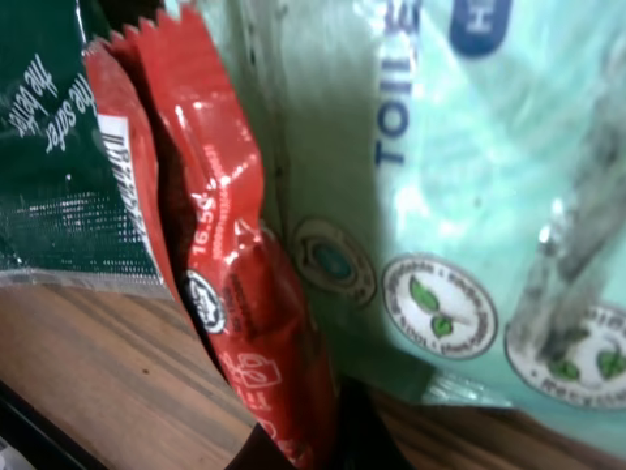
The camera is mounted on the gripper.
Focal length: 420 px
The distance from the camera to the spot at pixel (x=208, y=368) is 12.7 centimeters.
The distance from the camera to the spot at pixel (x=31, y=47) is 8.6 centimeters.
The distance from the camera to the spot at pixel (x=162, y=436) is 16.3 centimeters.
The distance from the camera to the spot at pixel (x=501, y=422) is 8.1 centimeters.
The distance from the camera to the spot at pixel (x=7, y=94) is 9.8 centimeters.
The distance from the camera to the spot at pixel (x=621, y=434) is 4.5 centimeters.
